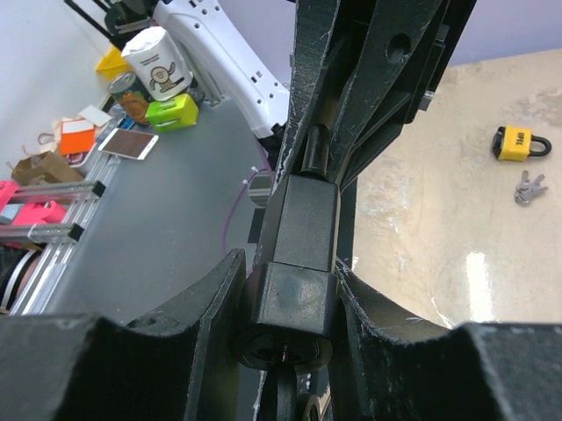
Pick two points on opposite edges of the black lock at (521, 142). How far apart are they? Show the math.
True size ≈ 4.6 cm
Opposite edges: (520, 160), (522, 128)
Size in pixels = √((522 - 520)² + (160 - 128)²) = 32 px
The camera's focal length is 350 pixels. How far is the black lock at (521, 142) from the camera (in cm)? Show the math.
Distance = focal length · true size / size in pixels = 350 · 4.6 / 32 = 50.3 cm
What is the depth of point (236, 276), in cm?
11.2
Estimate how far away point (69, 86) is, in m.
0.962
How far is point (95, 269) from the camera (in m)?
0.635
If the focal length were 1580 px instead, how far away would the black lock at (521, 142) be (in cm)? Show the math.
Distance = focal length · true size / size in pixels = 1580 · 4.6 / 32 = 227.1 cm
